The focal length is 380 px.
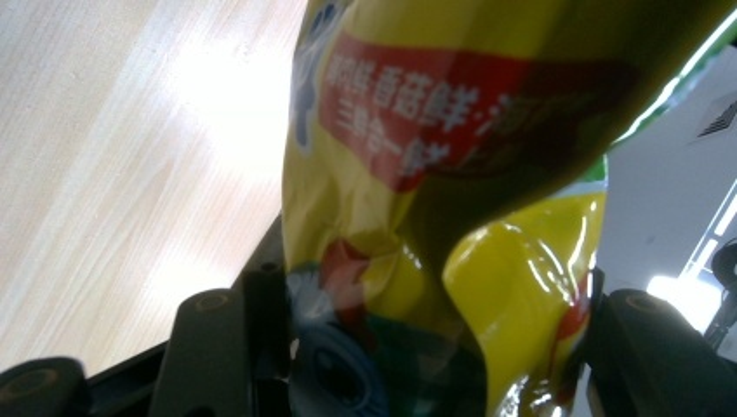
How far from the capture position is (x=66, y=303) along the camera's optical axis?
22.3 cm

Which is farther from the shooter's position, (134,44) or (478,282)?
(134,44)

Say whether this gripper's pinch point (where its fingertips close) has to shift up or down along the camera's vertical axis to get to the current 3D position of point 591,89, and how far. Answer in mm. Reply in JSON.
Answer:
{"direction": "up", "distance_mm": 21}

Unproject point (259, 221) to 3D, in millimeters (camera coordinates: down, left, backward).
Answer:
(16, 129, -452)

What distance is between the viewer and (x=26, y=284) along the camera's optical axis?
190 millimetres

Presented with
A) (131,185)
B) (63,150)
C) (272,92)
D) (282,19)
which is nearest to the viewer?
(63,150)

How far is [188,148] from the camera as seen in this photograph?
25.3 centimetres

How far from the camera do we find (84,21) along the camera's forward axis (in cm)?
15.1

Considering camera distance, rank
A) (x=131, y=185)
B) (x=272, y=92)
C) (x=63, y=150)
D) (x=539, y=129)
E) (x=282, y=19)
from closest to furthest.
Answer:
1. (x=539, y=129)
2. (x=63, y=150)
3. (x=131, y=185)
4. (x=282, y=19)
5. (x=272, y=92)

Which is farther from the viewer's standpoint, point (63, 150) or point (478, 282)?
point (63, 150)

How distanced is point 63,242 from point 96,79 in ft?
0.295

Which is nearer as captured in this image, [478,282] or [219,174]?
[478,282]

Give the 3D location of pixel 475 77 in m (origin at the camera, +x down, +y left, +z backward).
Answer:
(-0.016, -0.013, -0.047)

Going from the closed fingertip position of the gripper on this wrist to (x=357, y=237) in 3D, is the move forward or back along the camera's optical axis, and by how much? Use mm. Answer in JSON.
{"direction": "back", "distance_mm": 52}

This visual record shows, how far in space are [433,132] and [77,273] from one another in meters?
0.249

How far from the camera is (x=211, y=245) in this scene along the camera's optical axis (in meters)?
0.364

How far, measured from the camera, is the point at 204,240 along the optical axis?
1.125 feet

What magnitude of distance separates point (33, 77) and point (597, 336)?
0.662ft

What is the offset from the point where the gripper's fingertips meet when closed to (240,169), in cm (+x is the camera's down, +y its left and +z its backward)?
(-4.1, 12.2, -22.4)

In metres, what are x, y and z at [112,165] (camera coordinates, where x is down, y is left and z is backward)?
(-0.023, 0.137, -0.201)

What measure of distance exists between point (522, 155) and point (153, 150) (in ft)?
0.752

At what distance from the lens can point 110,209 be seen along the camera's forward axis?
0.215 metres

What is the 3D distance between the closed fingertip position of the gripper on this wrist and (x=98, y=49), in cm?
15.4

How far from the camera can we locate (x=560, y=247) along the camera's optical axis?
0.063 meters

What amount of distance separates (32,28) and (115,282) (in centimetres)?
17.3

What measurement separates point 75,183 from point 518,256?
211mm

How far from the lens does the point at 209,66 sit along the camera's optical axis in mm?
231
